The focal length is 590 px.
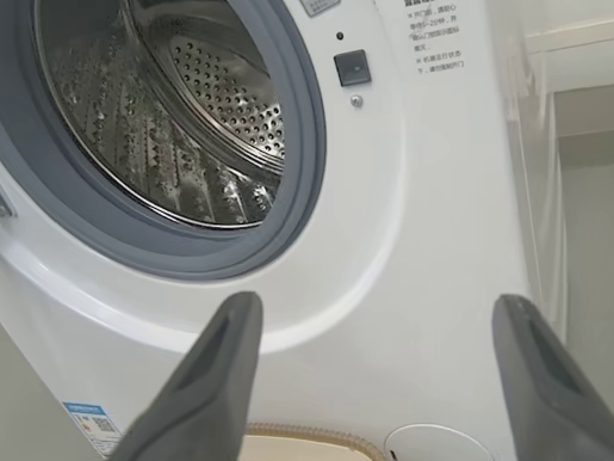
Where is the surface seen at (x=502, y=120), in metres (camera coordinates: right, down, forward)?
(0.122, -0.069, 0.364)

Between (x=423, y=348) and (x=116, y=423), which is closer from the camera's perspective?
(x=423, y=348)

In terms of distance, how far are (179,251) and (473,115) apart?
0.321m

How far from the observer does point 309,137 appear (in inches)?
17.36

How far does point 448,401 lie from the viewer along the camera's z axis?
1.666 feet

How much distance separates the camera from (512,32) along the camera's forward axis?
39.5cm

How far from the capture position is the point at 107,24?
2.533ft

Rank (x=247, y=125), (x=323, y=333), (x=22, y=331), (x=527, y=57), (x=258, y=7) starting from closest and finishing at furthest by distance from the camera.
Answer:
(x=258, y=7)
(x=527, y=57)
(x=323, y=333)
(x=22, y=331)
(x=247, y=125)

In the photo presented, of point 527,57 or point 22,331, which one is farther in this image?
point 22,331

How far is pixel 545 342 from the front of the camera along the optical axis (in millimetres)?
88

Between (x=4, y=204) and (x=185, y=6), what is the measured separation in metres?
0.365

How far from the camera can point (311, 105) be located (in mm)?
428

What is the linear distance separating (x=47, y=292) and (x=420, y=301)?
39.8 centimetres

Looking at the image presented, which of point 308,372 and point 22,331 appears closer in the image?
point 308,372

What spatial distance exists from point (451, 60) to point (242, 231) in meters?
0.270

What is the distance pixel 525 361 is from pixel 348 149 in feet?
1.179

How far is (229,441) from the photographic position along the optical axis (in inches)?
3.40

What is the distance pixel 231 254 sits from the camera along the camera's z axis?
0.536 meters

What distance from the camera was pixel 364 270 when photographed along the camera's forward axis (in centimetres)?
48.4

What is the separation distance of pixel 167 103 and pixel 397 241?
1.649ft

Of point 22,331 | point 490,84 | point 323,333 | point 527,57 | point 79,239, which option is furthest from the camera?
point 22,331

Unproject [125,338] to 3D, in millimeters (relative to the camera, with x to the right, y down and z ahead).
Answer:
(-188, 112, 625)

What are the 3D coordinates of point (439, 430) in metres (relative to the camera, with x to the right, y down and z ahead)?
(0.122, 0.186, 0.532)
